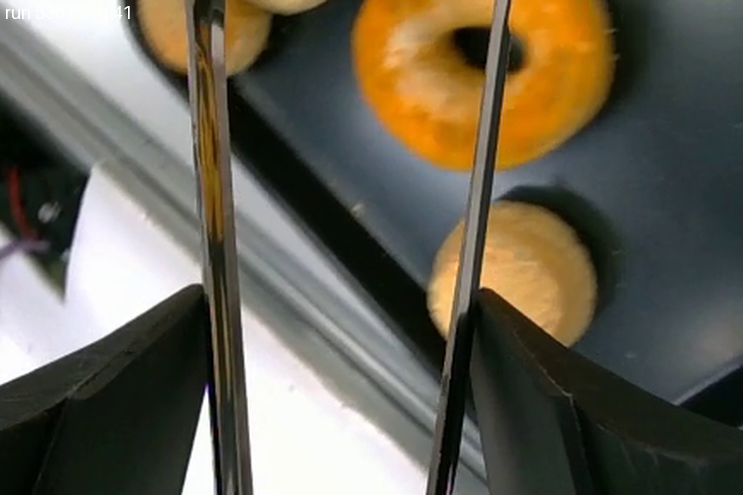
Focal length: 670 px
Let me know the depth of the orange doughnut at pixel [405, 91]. About 25.3 cm.
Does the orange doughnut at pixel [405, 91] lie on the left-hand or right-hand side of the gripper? Going by the photo, right.
